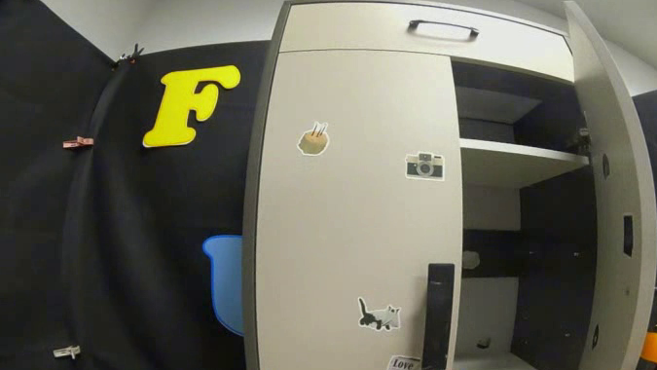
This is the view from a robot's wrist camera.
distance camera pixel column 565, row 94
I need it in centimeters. around 41.5 cm
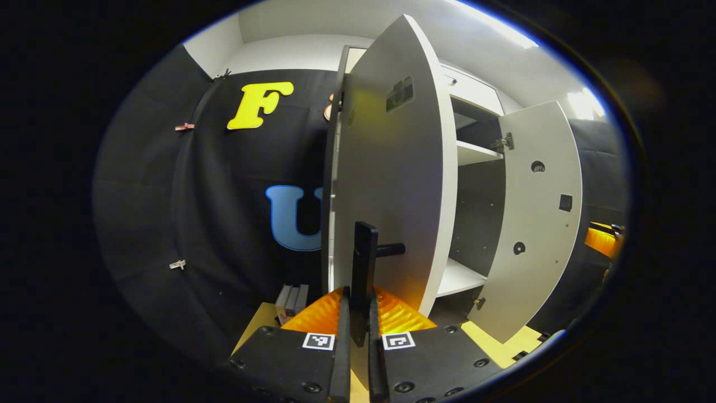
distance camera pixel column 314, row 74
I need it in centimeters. around 64.0 cm
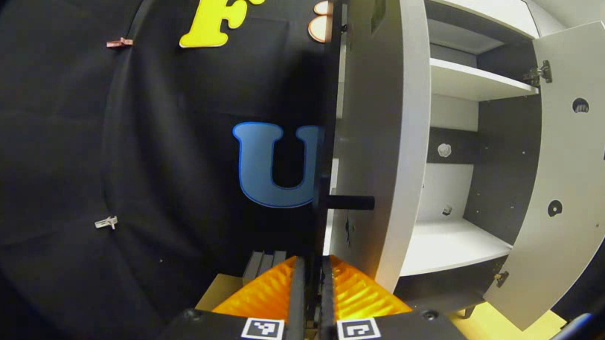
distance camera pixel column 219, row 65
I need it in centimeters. around 61.6 cm
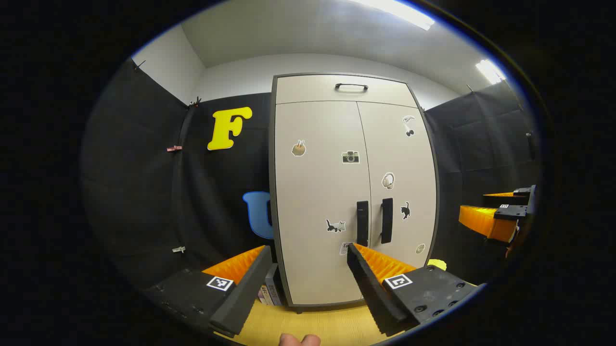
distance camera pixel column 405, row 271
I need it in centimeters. around 7.4 cm
